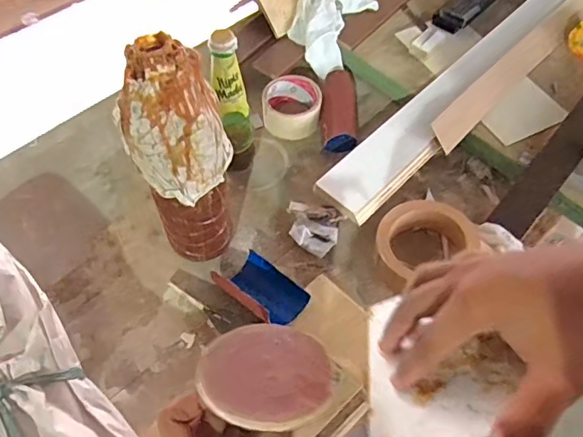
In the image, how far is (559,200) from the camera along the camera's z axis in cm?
67.2

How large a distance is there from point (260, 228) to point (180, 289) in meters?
0.14

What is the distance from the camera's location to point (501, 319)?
0.932ft

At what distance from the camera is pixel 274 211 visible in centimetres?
70.2

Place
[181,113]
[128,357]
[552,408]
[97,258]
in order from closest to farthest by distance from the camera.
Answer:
[552,408] → [181,113] → [128,357] → [97,258]

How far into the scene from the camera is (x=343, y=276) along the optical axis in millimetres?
643

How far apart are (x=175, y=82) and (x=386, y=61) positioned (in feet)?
1.57

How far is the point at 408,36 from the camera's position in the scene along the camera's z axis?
0.83m

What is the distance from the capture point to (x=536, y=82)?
0.78 metres

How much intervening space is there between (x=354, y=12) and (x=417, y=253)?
433 millimetres

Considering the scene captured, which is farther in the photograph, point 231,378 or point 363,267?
point 363,267

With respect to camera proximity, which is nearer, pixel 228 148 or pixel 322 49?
pixel 228 148

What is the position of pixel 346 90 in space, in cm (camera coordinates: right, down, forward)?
(8.2, -19.1, 75.9)

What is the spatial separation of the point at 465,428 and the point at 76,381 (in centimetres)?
35.7

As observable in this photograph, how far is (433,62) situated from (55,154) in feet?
1.96

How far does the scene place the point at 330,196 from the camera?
642 millimetres

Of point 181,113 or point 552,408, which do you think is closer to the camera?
point 552,408

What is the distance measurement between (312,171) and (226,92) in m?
0.19

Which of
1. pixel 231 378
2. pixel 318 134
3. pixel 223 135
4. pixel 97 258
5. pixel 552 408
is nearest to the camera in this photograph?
pixel 552 408

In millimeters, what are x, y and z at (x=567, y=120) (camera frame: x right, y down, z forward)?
(380, -135, 707)

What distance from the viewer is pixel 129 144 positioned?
18.73 inches

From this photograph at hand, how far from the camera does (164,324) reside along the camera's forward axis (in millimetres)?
611

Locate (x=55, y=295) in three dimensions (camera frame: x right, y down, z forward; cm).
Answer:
(-29.2, 9.5, 61.9)
